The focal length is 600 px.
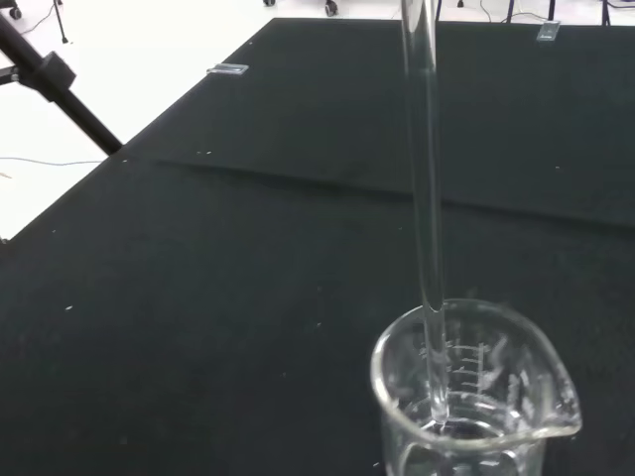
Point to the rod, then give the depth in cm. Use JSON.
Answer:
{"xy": [426, 189], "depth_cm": 46.5}

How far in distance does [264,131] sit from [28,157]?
1.634 metres

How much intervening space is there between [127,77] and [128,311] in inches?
89.37

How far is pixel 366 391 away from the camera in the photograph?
339 millimetres

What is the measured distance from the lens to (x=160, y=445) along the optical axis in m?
0.329

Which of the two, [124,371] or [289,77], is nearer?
[124,371]

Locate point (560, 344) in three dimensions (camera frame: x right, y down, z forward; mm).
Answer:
(135, 60, 345)

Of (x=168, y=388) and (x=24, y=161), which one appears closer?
(x=168, y=388)

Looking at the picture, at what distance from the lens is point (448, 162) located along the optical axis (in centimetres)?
49.4

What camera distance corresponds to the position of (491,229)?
42.6 cm

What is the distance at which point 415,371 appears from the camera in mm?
262

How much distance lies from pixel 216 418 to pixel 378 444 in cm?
9.1

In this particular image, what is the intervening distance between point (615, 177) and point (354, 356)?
248mm

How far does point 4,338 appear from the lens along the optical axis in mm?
407

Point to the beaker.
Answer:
(466, 398)

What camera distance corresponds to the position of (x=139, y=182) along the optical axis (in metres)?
0.531

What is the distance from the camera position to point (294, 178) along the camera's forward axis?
1.657 ft

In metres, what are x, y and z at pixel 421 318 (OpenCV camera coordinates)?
(0.042, 0.033, 0.252)

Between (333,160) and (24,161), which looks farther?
(24,161)
